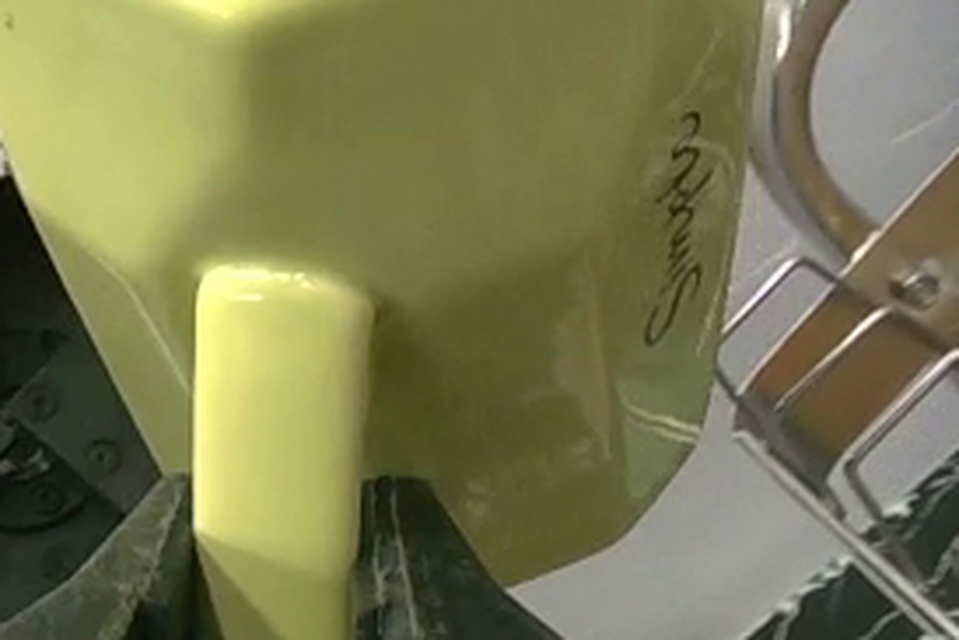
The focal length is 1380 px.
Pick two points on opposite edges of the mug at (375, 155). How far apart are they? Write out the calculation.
True span ≈ 6.9 cm
Edge pixels: (53, 256), (755, 38)
Span in pixels = √((755 − 53)² + (256 − 38)²) = 735 px
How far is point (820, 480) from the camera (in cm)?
27.7
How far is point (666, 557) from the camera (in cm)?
83.5
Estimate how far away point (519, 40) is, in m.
0.105
